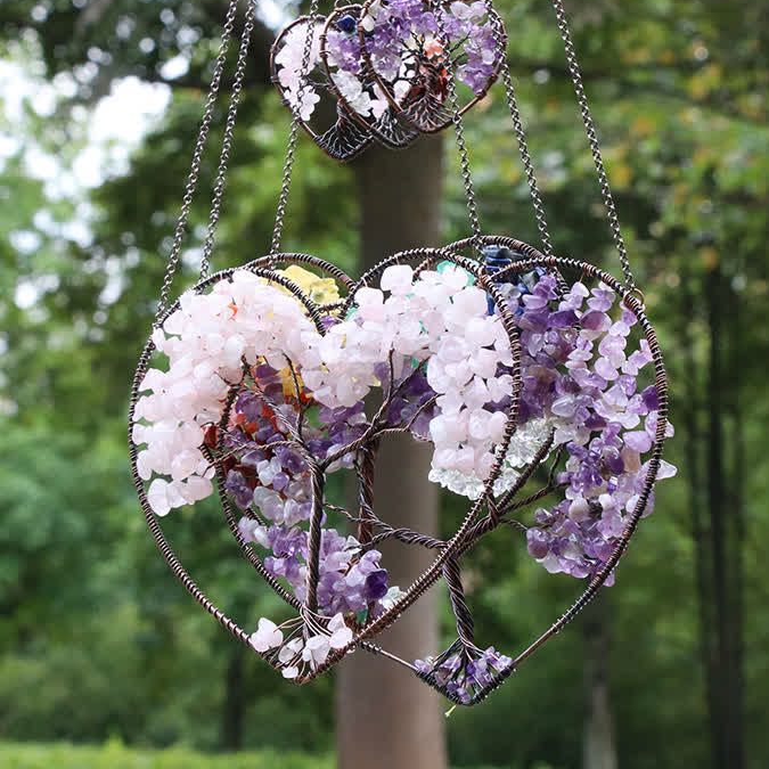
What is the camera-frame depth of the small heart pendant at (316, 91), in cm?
163.7
